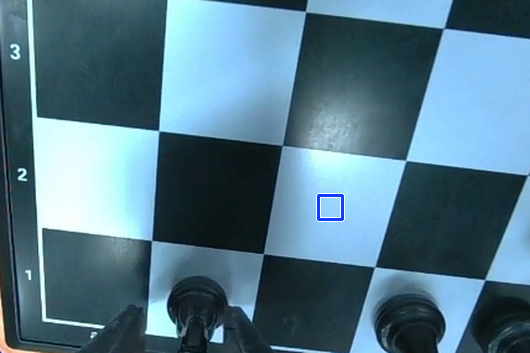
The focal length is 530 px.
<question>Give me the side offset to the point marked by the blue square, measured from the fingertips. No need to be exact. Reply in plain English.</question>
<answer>For the point marked by the blue square: 39 mm right.</answer>
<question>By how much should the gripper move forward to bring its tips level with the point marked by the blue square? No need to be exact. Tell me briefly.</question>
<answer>Something like 18 mm.</answer>
